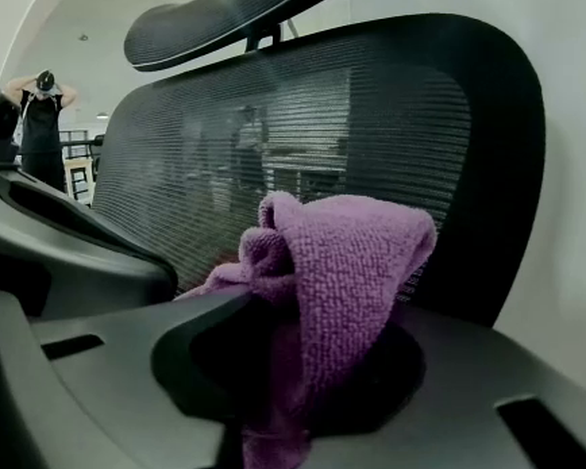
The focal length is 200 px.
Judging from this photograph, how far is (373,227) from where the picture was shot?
0.244 ft

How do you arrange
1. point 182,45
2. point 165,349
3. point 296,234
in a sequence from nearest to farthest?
point 165,349 → point 296,234 → point 182,45

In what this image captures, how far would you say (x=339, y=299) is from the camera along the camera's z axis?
69 millimetres

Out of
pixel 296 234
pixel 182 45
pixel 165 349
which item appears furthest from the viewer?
pixel 182 45

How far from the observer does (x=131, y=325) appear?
0.055 m

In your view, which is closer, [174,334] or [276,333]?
[174,334]

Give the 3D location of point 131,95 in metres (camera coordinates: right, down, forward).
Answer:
(-0.311, -0.243, 0.262)

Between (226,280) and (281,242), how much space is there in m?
0.043

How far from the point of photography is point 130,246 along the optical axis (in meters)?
0.081

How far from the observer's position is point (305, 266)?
2.81 inches

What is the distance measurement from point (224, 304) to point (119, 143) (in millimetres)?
368

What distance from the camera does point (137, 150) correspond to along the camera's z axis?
241mm

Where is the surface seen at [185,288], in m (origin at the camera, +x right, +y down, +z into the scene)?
(-0.102, 0.055, 0.187)

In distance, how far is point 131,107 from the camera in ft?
0.842

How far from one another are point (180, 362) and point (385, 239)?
0.253 ft

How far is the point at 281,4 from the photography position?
10.2 centimetres

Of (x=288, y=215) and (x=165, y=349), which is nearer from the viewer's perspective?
(x=165, y=349)

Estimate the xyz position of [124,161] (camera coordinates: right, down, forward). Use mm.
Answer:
(-266, -100, 250)

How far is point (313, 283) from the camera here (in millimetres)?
70

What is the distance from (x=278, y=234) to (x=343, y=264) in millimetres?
30

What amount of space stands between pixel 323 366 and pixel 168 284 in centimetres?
7.5

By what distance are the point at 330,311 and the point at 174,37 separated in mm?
355

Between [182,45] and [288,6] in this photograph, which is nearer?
[288,6]
